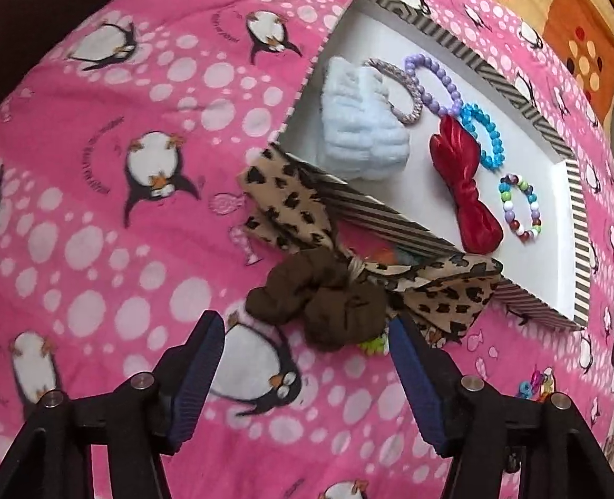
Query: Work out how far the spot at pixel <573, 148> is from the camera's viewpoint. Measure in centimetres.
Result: That's 35.4 cm.
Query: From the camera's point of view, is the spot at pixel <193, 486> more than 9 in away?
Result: No
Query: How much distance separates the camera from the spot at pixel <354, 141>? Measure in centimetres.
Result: It's roughly 16.6 cm from the lens.
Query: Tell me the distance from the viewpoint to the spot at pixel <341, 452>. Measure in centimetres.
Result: 16.2 cm, roughly.
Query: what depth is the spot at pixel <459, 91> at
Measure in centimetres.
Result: That's 27.4 cm.
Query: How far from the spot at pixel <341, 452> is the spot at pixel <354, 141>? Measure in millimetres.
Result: I get 176 mm.
